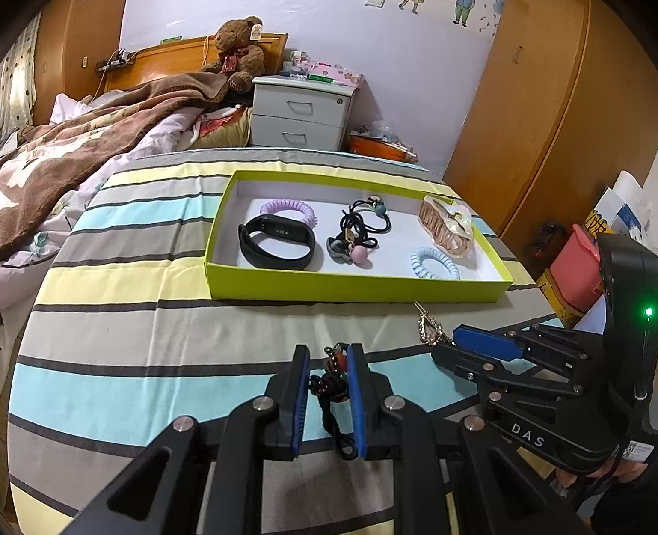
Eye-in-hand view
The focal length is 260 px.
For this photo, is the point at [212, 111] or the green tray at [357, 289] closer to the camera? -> The green tray at [357, 289] is nearer.
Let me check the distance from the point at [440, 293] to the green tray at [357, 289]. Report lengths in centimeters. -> Somewhere around 7.7 centimetres.
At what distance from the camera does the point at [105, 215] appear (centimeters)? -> Depth: 21.7 centimetres.
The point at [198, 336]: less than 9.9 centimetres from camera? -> no
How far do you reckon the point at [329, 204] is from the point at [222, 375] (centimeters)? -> That's roughly 21.7 centimetres.
